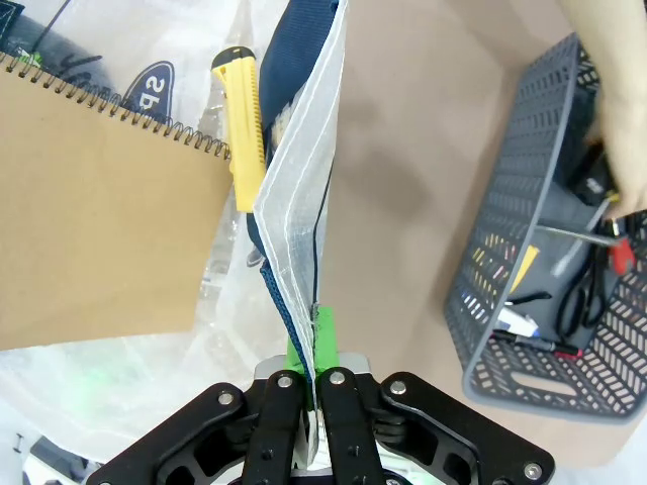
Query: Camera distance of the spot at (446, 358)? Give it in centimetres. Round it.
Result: 37 centimetres
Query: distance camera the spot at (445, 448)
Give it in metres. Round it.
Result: 0.08 metres
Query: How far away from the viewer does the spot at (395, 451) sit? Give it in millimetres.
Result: 100 millimetres
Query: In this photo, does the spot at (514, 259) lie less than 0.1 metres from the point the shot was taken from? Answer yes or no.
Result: no
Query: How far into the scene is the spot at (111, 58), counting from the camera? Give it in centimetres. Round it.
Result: 33 centimetres
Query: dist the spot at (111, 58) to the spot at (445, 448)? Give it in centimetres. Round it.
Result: 46 centimetres
